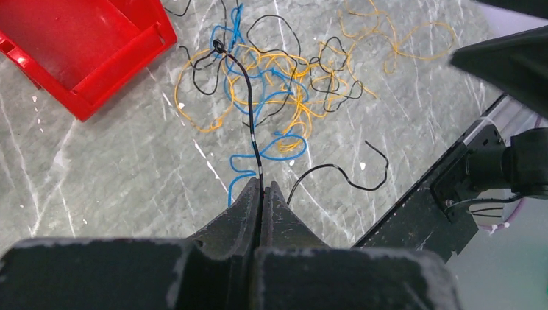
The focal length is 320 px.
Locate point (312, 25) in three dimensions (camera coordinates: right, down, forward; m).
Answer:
(0.052, -0.173, 0.421)

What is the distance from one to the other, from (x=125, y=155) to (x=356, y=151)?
0.280 metres

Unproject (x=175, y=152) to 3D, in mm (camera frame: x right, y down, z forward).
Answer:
(-102, -2, 330)

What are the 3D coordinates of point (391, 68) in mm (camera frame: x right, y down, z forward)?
(177, -129, 472)

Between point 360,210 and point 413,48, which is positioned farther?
point 413,48

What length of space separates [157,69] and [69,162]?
0.404 feet

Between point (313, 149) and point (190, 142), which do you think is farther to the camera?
point (313, 149)

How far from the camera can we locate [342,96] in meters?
0.427

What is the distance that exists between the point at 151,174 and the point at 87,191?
0.189 ft

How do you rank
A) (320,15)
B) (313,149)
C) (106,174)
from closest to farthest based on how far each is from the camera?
1. (106,174)
2. (313,149)
3. (320,15)

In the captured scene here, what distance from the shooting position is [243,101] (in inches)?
14.47

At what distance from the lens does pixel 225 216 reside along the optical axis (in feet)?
0.323

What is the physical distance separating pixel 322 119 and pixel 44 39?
30.5 centimetres

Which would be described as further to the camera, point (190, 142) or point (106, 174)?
point (190, 142)

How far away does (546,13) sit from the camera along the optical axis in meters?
0.242

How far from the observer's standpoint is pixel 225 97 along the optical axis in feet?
1.179

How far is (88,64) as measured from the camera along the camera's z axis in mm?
304

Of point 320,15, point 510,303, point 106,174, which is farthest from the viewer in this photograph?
point 510,303

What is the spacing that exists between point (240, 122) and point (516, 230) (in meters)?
0.518

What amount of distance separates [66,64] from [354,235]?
1.213 feet

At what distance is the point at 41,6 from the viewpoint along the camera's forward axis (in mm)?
295

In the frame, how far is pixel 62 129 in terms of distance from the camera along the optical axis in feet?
0.957

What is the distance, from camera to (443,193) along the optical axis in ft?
1.537
